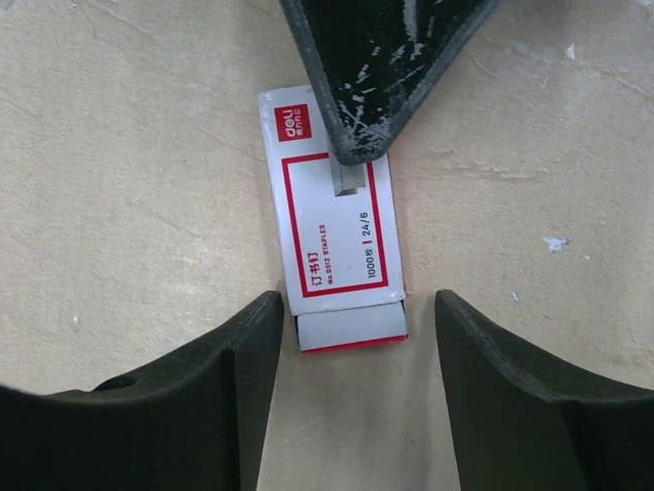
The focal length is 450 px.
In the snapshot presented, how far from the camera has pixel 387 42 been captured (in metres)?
0.091

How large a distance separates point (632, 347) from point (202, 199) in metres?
0.160

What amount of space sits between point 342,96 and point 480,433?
0.079m

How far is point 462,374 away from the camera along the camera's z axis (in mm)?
106

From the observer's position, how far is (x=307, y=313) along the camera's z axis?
5.73 inches

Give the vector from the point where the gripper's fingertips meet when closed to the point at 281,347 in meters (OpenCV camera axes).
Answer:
(-0.026, 0.018, 0.008)

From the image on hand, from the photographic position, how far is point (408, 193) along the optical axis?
14.9 centimetres

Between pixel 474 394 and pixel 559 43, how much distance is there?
11.8 cm

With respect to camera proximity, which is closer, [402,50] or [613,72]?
[402,50]

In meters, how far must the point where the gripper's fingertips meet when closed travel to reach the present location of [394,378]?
0.033

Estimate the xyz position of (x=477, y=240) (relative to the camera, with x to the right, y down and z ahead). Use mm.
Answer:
(52, -2, 149)

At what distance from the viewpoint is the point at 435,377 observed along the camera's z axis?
0.155 metres

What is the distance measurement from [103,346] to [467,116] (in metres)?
0.148

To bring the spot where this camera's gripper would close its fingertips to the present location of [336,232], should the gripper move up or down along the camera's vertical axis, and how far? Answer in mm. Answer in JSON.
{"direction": "up", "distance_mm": 22}

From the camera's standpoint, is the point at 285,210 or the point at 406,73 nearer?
the point at 406,73

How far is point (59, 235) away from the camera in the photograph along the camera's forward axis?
15.8 cm

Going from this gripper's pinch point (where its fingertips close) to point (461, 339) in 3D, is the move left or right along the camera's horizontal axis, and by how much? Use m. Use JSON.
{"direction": "right", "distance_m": 0.023}

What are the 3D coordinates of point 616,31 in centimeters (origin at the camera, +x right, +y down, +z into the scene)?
(9.6, -7.1, 13.9)

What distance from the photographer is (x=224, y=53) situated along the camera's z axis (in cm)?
14.8

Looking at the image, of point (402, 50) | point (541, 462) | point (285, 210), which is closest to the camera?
point (541, 462)

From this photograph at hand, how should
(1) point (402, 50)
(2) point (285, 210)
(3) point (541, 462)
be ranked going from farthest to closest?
1. (2) point (285, 210)
2. (1) point (402, 50)
3. (3) point (541, 462)

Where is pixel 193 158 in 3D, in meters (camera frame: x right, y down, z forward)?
(-0.044, -0.029, 0.152)

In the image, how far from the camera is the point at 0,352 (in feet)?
0.536

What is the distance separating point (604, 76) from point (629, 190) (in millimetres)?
40

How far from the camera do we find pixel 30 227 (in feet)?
0.519

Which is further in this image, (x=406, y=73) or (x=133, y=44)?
(x=133, y=44)

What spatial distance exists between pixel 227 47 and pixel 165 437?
0.409ft
